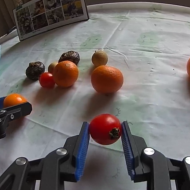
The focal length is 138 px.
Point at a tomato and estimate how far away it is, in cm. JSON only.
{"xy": [105, 128], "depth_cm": 10.5}
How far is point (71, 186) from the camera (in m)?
0.107
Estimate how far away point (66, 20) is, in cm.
41.6
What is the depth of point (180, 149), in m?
0.112
